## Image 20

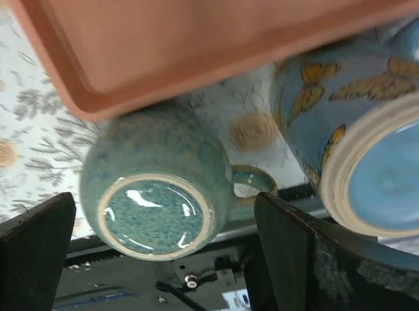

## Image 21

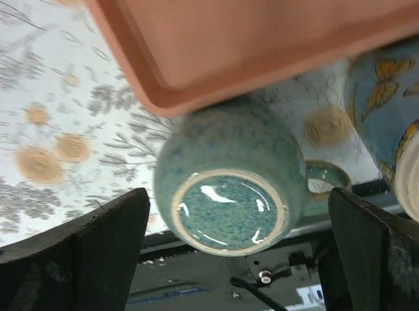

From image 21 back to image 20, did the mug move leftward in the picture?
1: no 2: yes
2

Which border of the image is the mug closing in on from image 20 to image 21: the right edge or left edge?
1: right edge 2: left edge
1

